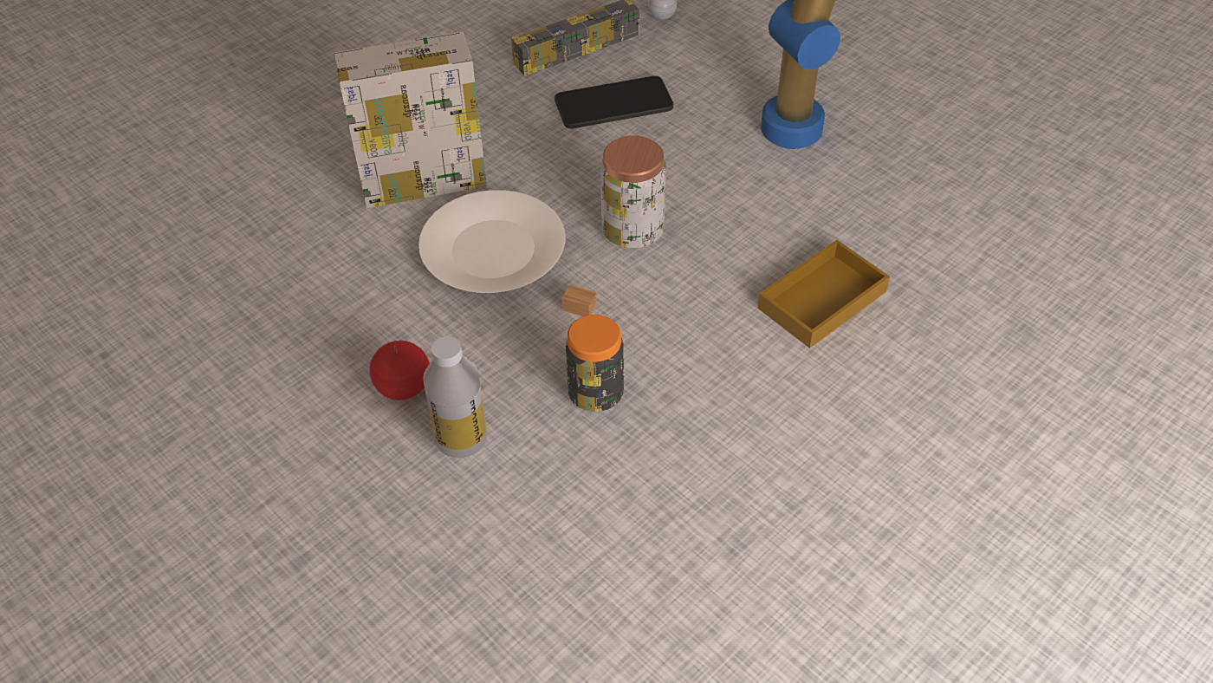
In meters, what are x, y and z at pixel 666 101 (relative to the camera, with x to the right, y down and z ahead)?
(0.085, -0.336, 1.721)

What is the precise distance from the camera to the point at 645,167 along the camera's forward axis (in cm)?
145.5

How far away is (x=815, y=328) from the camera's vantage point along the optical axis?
4.647ft

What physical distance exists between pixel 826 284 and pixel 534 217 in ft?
1.24

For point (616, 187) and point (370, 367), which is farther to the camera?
point (616, 187)

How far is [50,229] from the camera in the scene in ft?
5.18

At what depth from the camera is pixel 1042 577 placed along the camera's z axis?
1231mm

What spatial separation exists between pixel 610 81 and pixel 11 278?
837mm

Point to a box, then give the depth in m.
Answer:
[575,36], 1.776 m

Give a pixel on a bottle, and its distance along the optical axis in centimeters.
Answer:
(455,400), 125.9 centimeters

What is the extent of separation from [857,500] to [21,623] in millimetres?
854

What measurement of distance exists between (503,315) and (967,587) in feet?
2.00

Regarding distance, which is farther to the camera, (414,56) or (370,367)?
(414,56)

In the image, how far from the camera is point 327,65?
179.9 centimetres

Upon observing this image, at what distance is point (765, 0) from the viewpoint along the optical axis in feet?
6.21

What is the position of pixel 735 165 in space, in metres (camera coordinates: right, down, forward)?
(0.172, -0.235, 1.643)

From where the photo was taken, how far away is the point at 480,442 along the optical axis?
133.4 centimetres

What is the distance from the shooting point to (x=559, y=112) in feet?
5.63
